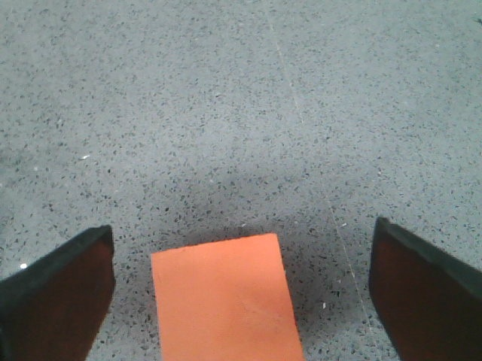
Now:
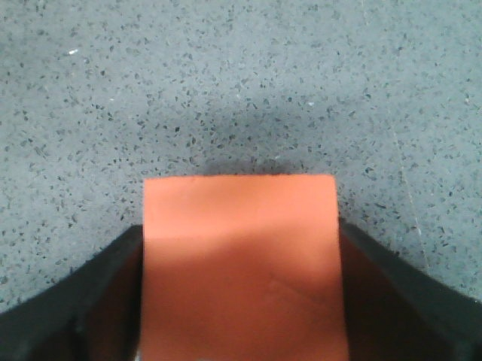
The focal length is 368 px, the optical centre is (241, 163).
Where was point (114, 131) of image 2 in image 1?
[119, 215]
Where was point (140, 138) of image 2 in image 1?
[139, 218]
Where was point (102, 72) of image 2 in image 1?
[109, 170]
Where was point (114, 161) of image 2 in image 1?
[120, 237]
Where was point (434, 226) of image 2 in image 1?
[364, 269]
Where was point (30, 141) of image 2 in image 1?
[55, 226]
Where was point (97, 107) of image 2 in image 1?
[106, 197]
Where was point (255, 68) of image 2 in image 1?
[223, 159]
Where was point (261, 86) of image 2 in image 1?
[228, 172]
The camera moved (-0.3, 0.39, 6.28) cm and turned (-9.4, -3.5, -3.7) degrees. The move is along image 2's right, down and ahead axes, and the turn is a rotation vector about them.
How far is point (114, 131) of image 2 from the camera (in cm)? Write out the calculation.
Same point in image 1: (119, 215)
Lens distortion: small
Without the rotation = (119, 215) rotated by (9.4, 3.5, 3.7) degrees = (143, 147)
Shift in x = 143 - 114 = 29 px
Pixels from centre = 143 - 241 = -98 px
Depth = (focal length · move right - pixels from centre · move ahead) / shift = (368 · (-0.3) - (-98) · 6.28) / 29 = (-110.4 - (-615.44)) / 29 = 505.04 / 29 = 17.4 cm
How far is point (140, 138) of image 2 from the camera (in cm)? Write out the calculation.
Same point in image 1: (139, 218)
Lens distortion: small
Without the rotation = (139, 218) rotated by (9.4, 3.5, 3.7) degrees = (162, 151)
Shift in x = 162 - 140 = 22 px
Pixels from centre = 162 - 241 = -79 px
Depth = (focal length · move right - pixels from centre · move ahead) / shift = (368 · (-0.3) - (-79) · 6.28) / 22 = (-110.4 - (-496.12)) / 22 = 385.72 / 22 = 17.5 cm
